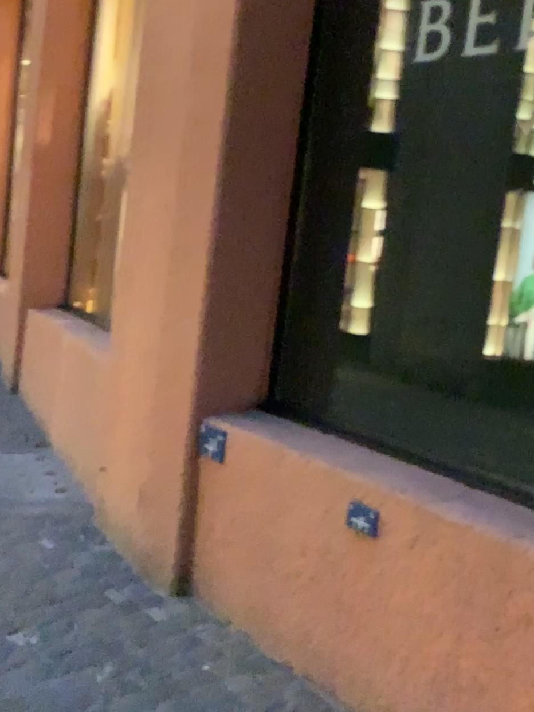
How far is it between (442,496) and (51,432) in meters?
3.07

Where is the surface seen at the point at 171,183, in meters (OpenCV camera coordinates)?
(-0.34, -0.62, 3.21)

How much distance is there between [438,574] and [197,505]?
3.60 ft

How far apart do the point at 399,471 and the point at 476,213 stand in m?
0.76

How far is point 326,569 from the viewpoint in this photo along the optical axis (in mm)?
2591

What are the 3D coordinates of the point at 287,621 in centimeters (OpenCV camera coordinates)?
(6, 80, 274)

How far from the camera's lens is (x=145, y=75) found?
3.50 metres

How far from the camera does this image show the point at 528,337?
94.5 inches

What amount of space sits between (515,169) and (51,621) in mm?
1987

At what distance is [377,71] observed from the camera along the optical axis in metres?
2.88

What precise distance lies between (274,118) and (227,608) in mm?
1662

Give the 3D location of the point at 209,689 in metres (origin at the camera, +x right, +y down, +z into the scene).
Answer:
(-0.16, 0.94, 2.57)

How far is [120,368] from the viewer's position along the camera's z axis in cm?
354

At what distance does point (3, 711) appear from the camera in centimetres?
239

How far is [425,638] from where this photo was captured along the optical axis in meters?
2.29

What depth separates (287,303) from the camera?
322 cm

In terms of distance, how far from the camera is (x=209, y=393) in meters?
3.14

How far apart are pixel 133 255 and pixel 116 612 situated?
1296 mm
